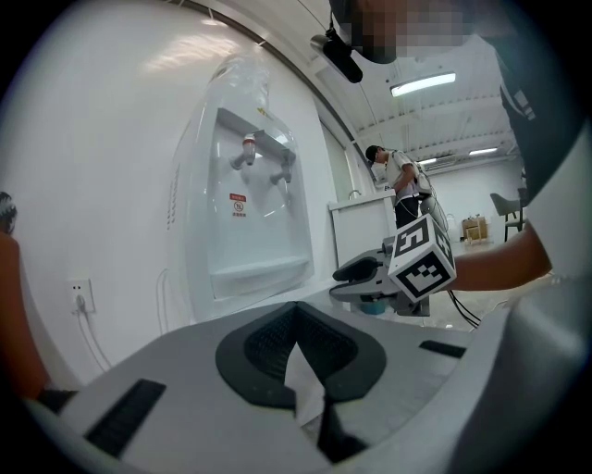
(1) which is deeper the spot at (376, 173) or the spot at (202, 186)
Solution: the spot at (376, 173)
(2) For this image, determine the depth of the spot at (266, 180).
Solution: 0.305 m
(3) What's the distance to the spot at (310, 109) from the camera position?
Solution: 1.326 m
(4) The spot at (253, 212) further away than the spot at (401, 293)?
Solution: yes
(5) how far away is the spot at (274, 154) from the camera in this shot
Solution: 0.330 m
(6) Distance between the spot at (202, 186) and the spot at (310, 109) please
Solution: 1.857 m
